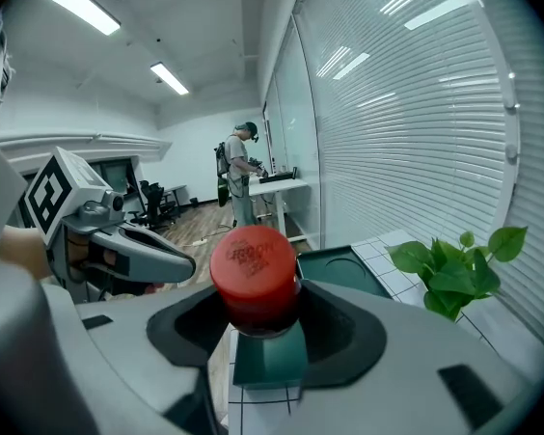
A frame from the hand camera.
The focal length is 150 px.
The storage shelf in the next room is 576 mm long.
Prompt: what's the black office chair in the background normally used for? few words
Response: sitting on

Prompt: Tell me which of the spot at (x=255, y=265) and point (x=204, y=254) is more distant from the lens.
Response: point (x=204, y=254)

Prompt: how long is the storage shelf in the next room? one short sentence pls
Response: The storage shelf is 576 mm long.

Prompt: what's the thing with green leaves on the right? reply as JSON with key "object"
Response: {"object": "plant"}

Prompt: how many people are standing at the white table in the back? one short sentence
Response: One person is standing at the white table.

